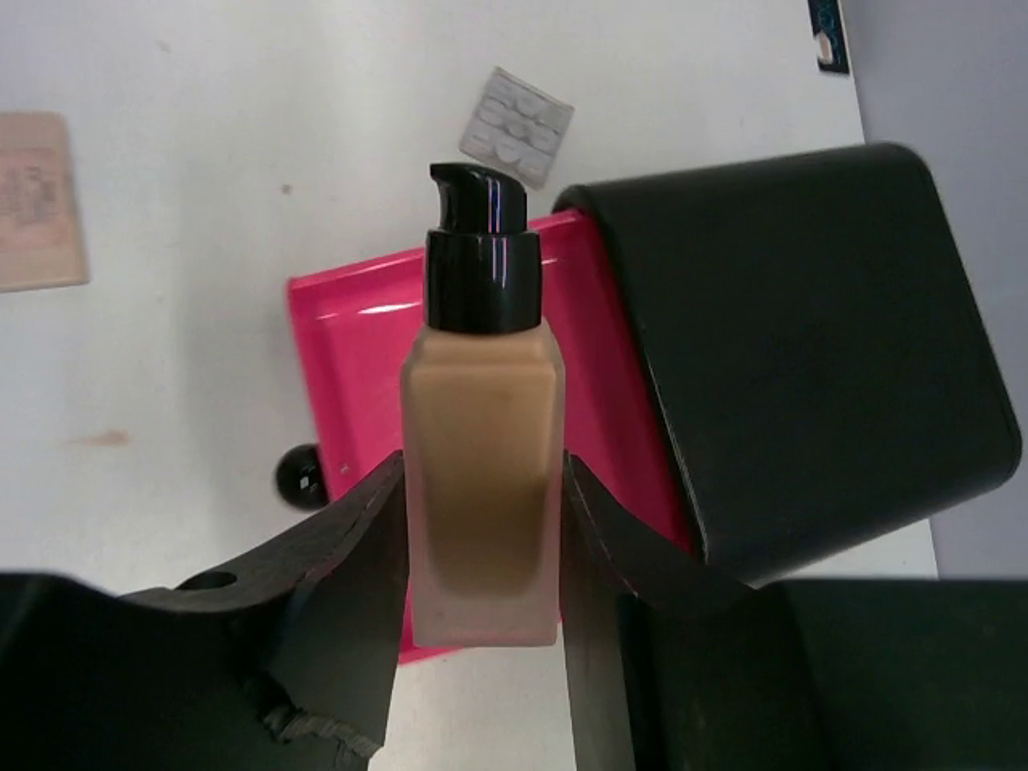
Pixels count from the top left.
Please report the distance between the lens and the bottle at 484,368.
It's roughly 0.120 m from the lens.
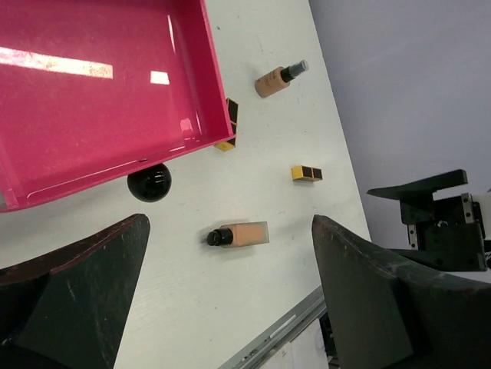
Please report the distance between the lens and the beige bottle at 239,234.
It's roughly 0.401 m from the lens.
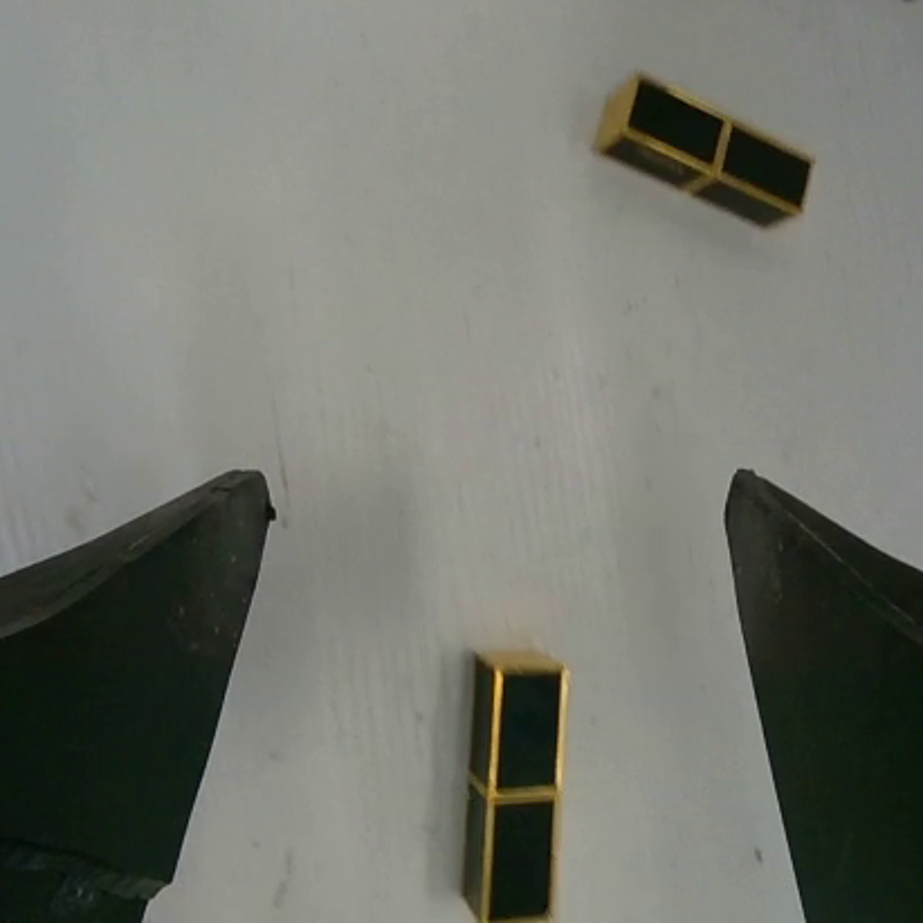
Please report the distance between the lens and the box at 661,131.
It's roughly 0.288 m from the lens.
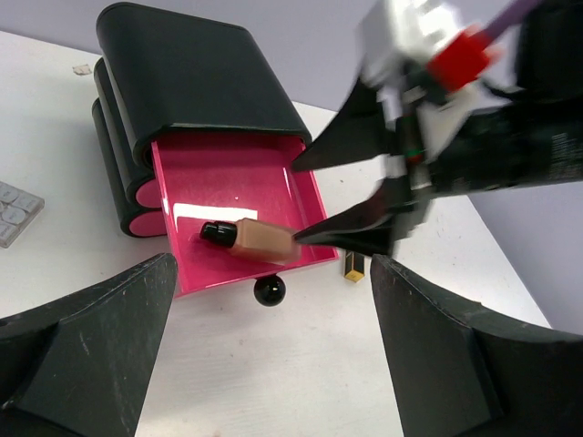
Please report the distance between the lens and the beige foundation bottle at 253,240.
It's roughly 0.327 m from the lens.
